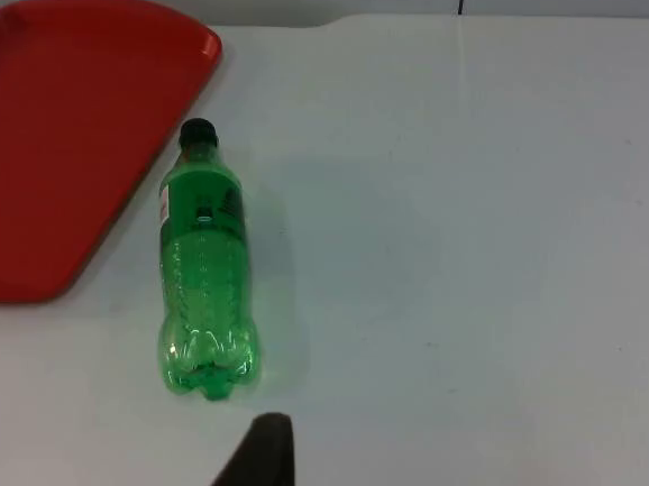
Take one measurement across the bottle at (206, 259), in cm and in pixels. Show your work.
Physical size ≈ 5.7 cm
Endpoints: (161, 259), (248, 259)
Size in pixels = 248 - 161 = 87 px
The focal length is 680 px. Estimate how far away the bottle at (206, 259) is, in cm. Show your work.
Depth = focal length · physical size / size in pixels = 680 · 5.7 / 87 = 44.6 cm
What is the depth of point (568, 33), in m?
0.70
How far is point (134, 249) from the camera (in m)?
0.52
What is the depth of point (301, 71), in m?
0.67
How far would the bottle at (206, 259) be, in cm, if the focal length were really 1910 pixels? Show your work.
Depth = focal length · physical size / size in pixels = 1910 · 5.7 / 87 = 125.1 cm
